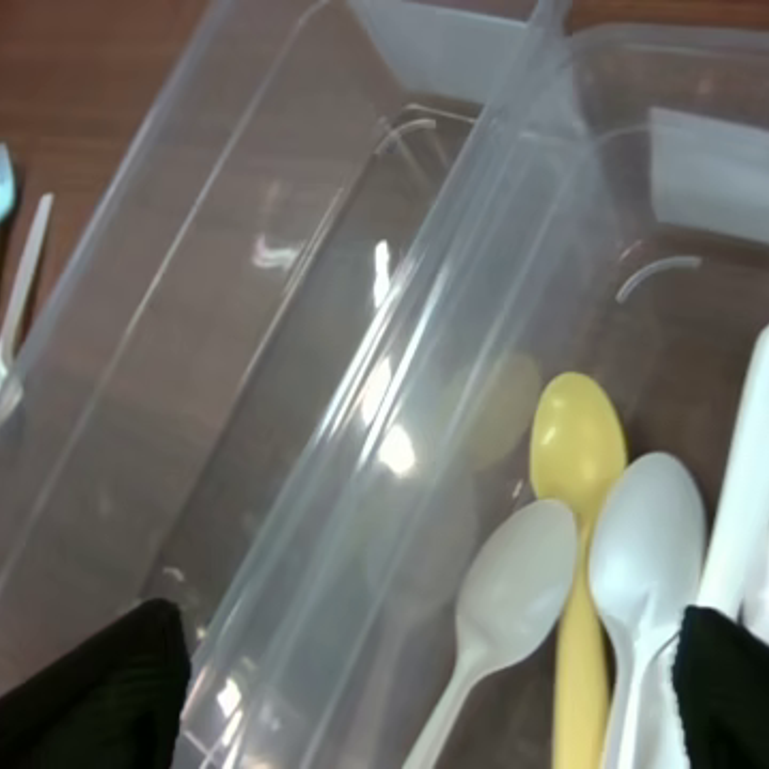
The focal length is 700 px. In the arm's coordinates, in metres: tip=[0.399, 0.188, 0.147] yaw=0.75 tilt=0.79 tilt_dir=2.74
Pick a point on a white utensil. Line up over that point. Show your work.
White utensil: pixel (518, 577)
Spot straight below the gripper: (601, 604)
Gap right in the image ≈ -0.029 m
Gap up in the image ≈ 0.008 m
Image right, in the arm's axes = (cos(yaw), sin(yaw)) = (cos(0.75), sin(0.75)) = (0.732, 0.682)
Image up, in the arm's axes = (-sin(yaw), cos(yaw)) = (-0.682, 0.732)
Move = gap right × image right + gap up × image up = -0.029 × (0.732, 0.682) + 0.008 × (-0.682, 0.732) = (-0.027, -0.014) m
Goal = tip + move = (0.399, 0.188) + (-0.027, -0.014) = (0.372, 0.174) m
Length of the move = √((-0.027)² + (-0.014)²) = 0.030 m
Lined up before the move (within 0.02 m)? 0.030 ≥ 0.02, so no
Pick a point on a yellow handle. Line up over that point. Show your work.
Yellow handle: pixel (579, 663)
Spot straight below the gripper: (601, 604)
Gap right in the image ≈ -0.008 m
Gap up in the image ≈ -0.019 m
Image right, in the arm's axes = (cos(yaw), sin(yaw)) = (cos(0.75), sin(0.75)) = (0.732, 0.682)
Image up, in the arm's axes = (-sin(yaw), cos(yaw)) = (-0.682, 0.732)
Move = gap right × image right + gap up × image up = -0.008 × (0.732, 0.682) + (-0.019) × (-0.682, 0.732) = (0.007, -0.019) m
Goal = tip + move = (0.399, 0.188) + (0.007, -0.019) = (0.406, 0.169) m
Length of the move = √(0.007² + (-0.019)²) = 0.02025 m
Lined up before the move (within 0.02 m)? 0.02025 ≥ 0.02, so no
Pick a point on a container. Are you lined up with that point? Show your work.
Container: pixel (353, 129)
Spot straight below the gripper: (601, 604)
Gap right in the image ≈ -0.096 m
Gap up in the image ≈ 0.200 m
Image right, in the arm's axes = (cos(yaw), sin(yaw)) = (cos(0.75), sin(0.75)) = (0.732, 0.682)
Image up, in the arm's axes = (-sin(yaw), cos(yaw)) = (-0.682, 0.732)
Move = gap right × image right + gap up × image up = -0.096 × (0.732, 0.682) + 0.200 × (-0.682, 0.732) = (-0.207, 0.081) m
Goal = tip + move = (0.399, 0.188) + (-0.207, 0.081) = (0.192, 0.269) m
Length of the move = √((-0.207)² + 0.081²) = 0.222 m
Lined up (within 0.02 m)? 0.222 ≥ 0.02, so no
